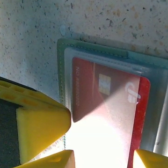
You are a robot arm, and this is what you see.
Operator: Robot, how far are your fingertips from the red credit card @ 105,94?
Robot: 1.4 in.
